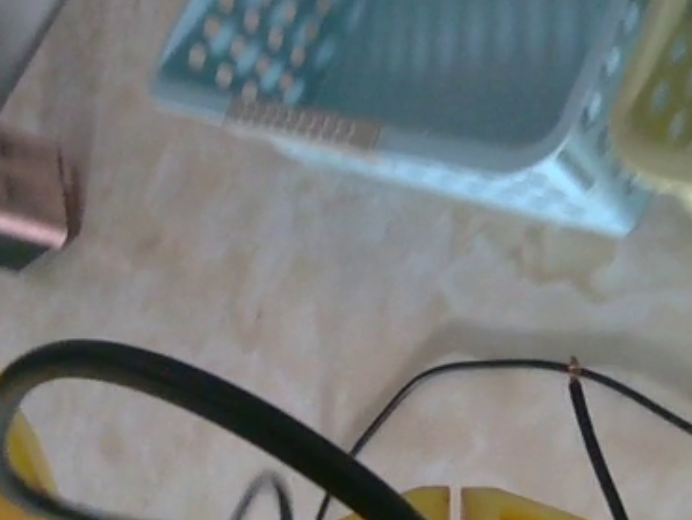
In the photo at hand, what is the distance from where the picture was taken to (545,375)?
260 mm

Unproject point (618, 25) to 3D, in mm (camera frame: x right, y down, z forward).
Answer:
(73, -63, 190)

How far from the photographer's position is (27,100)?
603 mm

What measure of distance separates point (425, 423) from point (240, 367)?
109 mm

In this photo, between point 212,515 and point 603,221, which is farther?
point 212,515

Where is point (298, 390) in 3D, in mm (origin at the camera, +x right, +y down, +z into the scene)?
(-20, 57, 330)

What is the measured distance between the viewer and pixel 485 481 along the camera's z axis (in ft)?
0.86

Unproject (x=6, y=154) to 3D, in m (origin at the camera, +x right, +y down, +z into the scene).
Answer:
(-0.201, -0.063, 0.467)

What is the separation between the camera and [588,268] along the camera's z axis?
0.863ft

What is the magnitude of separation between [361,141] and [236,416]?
0.18 meters

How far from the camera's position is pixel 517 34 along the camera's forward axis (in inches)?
12.49

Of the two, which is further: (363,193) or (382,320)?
(363,193)

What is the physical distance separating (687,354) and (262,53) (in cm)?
23.8

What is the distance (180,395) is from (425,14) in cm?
32.6

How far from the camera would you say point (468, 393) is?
0.28 metres

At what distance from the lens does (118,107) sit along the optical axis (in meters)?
0.51

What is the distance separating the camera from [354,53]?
1.245 ft

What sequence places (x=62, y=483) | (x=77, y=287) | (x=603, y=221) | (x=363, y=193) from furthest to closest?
(x=77, y=287) > (x=62, y=483) > (x=363, y=193) > (x=603, y=221)

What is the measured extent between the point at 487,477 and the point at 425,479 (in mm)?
26

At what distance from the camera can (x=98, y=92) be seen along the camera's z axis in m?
0.54

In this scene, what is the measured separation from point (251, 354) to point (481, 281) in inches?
4.83

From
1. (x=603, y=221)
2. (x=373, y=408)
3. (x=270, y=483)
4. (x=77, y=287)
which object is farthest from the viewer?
(x=77, y=287)

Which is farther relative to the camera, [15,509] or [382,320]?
[382,320]
